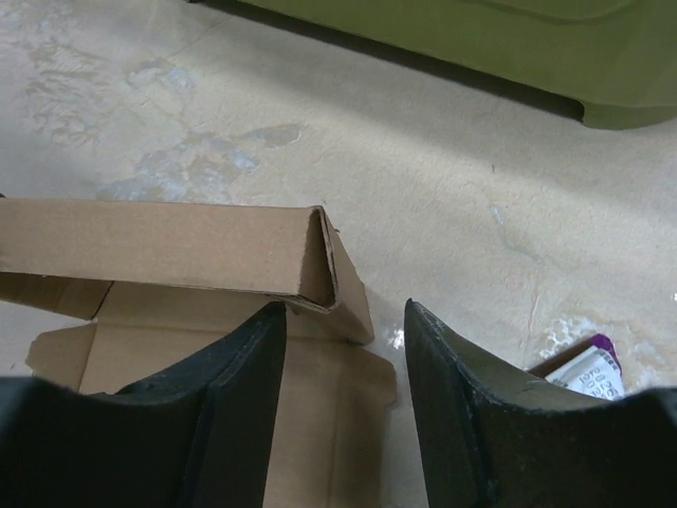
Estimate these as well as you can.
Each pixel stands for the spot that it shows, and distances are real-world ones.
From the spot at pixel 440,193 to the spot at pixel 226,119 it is 4.8 in.
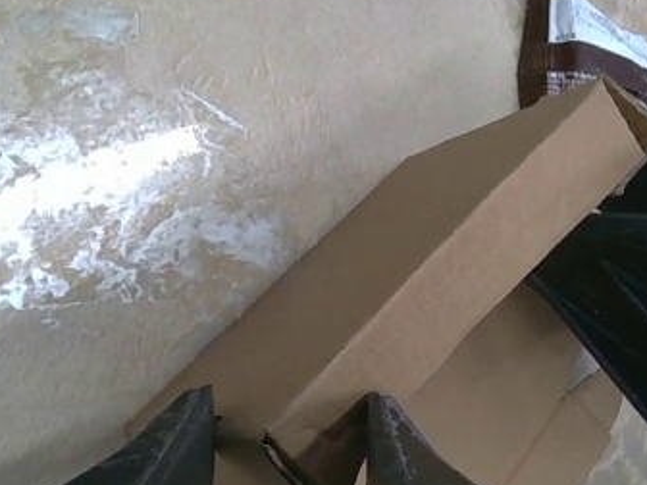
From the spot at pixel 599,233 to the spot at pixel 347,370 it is 3.9 in.
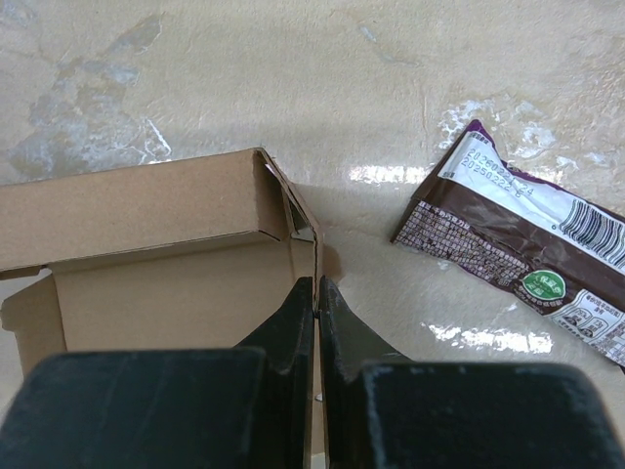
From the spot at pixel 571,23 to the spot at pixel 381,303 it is 5.7 in.
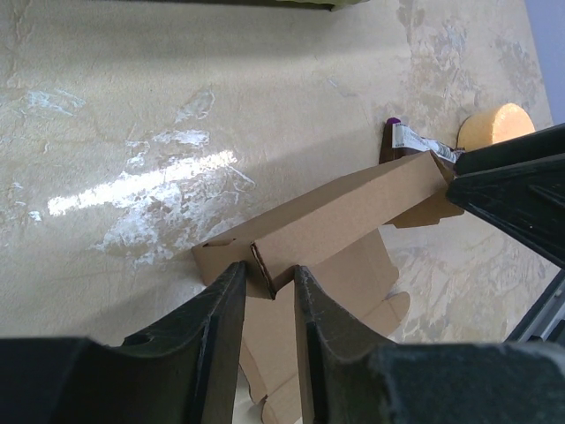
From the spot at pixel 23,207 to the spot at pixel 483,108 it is 17.7 in.
